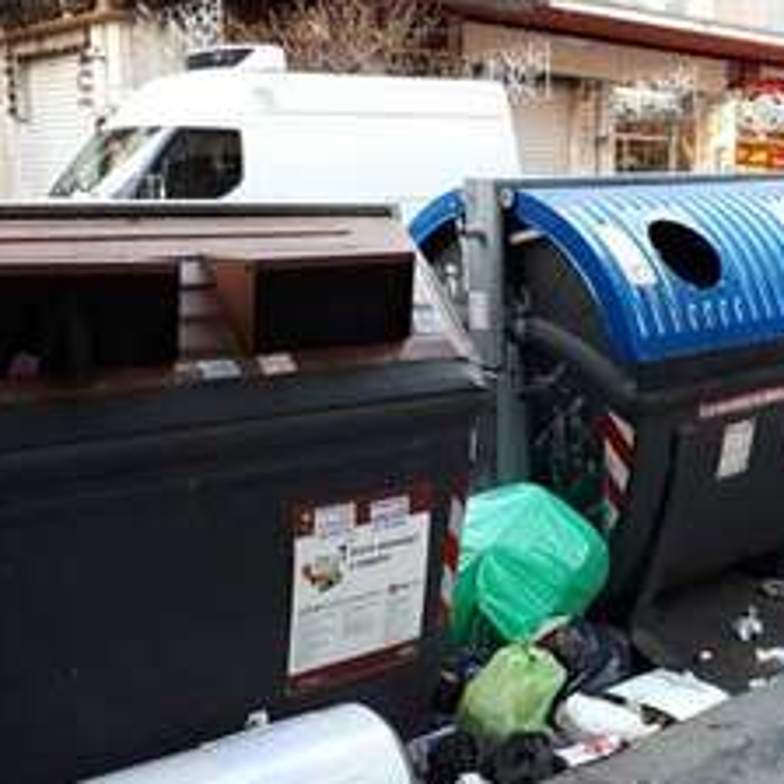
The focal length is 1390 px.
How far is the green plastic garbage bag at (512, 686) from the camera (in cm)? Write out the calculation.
Endpoints: (462, 691), (562, 691)
Physical span ~ 26.6 cm
Apparent span = 562 - 462 = 100 px
Depth = focal length * physical span / apparent span = 1390 * 26.6 / 100 = 369.7 cm
